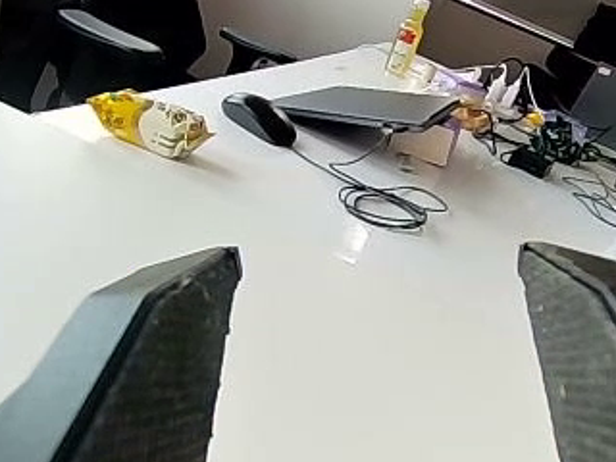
Q1. Find out if the spot at pixel x=349, y=441 is farther than 80 centimeters from the camera
A1. Nope

Q2. Find out if the spot at pixel x=49, y=278 is farther than 24 centimeters from the camera
A2. Yep

Q3. Find out if the spot at pixel x=420, y=308 is farther than 20 centimeters from the camera
A3. Yep

Q4. Find out if the spot at pixel x=224, y=230 is farther than 30 centimeters from the camera
A4. Yep

Q5. Find out if the spot at pixel x=561, y=220 is farther than 63 centimeters from the camera
A5. Yep

Q6. Find out if the spot at pixel x=549, y=353 is farther than 5 centimeters from the camera
A6. Yep

Q7. Give the depth of the spot at pixel x=307, y=160 relative to the camera. Give it in centimetres. Leave out the unit.
A7. 69.3

Q8. Please estimate how far the spot at pixel x=49, y=278 lies from the spot at pixel x=561, y=220. Give it in centimetres. Leave out the unit.
A8. 72.8

